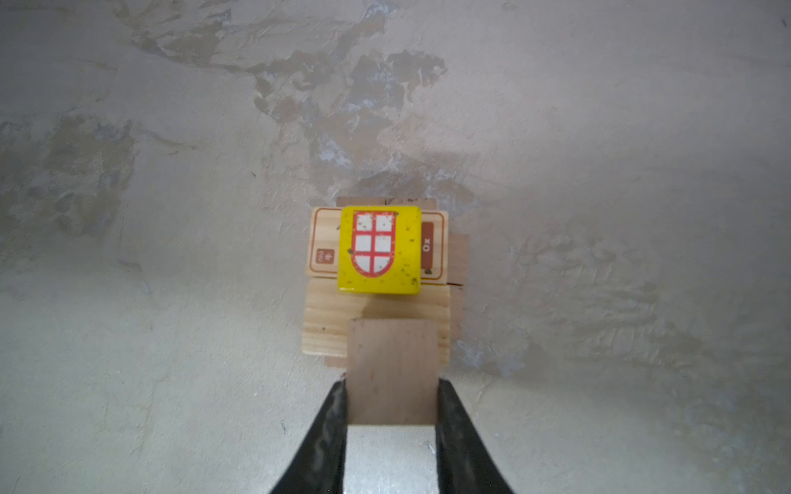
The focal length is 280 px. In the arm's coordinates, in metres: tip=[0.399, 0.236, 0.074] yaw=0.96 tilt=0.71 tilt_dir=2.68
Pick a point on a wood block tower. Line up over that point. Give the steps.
Wood block tower: pixel (330, 316)
Going straight down, the gripper lands at: (387, 402)
Error right in the image ≈ -0.026 m
Error up in the image ≈ 0.026 m
Image right, in the arm's axes = (cos(yaw), sin(yaw)) = (cos(0.96), sin(0.96)) = (0.574, 0.819)
Image up, in the arm's axes = (-sin(yaw), cos(yaw)) = (-0.819, 0.574)
Move = error right × image right + error up × image up = -0.026 × (0.574, 0.819) + 0.026 × (-0.819, 0.574) = (-0.036, -0.006) m
New position = tip + move = (0.399, 0.236) + (-0.036, -0.006) = (0.363, 0.230) m
Distance to move = √((-0.036)² + (-0.006)²) = 0.036 m
Lined up before moving (within 0.02 m)? 0.036 ≥ 0.02, so no
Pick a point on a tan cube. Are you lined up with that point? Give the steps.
Tan cube: pixel (391, 355)
Going straight down, the gripper lands at: (387, 402)
Error right in the image ≈ 0.002 m
Error up in the image ≈ 0.015 m
Image right, in the arm's axes = (cos(yaw), sin(yaw)) = (cos(0.96), sin(0.96)) = (0.574, 0.819)
Image up, in the arm's axes = (-sin(yaw), cos(yaw)) = (-0.819, 0.574)
Move = error right × image right + error up × image up = 0.002 × (0.574, 0.819) + 0.015 × (-0.819, 0.574) = (-0.011, 0.010) m
New position = tip + move = (0.399, 0.236) + (-0.011, 0.010) = (0.388, 0.246) m
Distance to move = √((-0.011)² + 0.010²) = 0.015 m
Lined up (within 0.02 m)? 0.015 < 0.02, so yes
